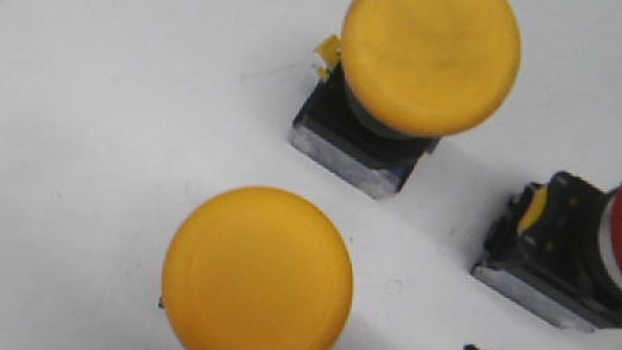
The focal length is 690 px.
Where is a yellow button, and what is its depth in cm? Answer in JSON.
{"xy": [255, 266], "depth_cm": 13.5}
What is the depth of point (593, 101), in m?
0.228
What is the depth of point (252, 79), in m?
0.218
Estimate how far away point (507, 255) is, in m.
0.189
